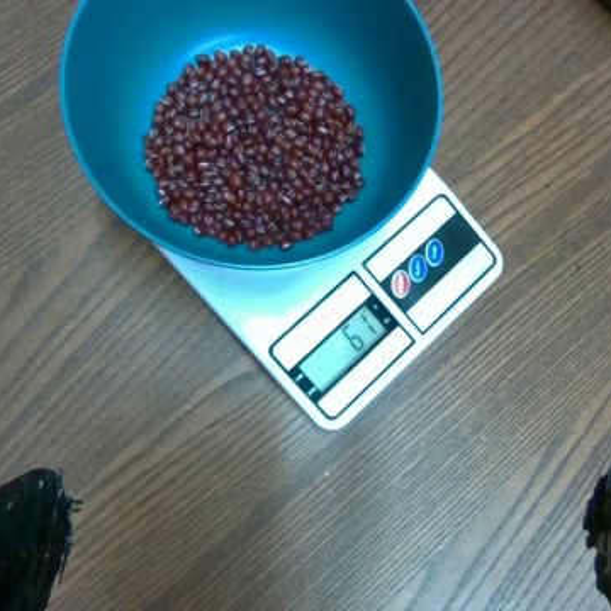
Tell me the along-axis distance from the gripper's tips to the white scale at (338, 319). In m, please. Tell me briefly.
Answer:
Something like 0.208 metres.
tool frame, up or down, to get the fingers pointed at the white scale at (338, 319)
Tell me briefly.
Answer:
Move down.
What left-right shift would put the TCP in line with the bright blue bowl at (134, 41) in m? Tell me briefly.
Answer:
Something like 0.100 metres to the left.
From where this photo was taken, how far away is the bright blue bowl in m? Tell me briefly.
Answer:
Maybe 0.271 metres.
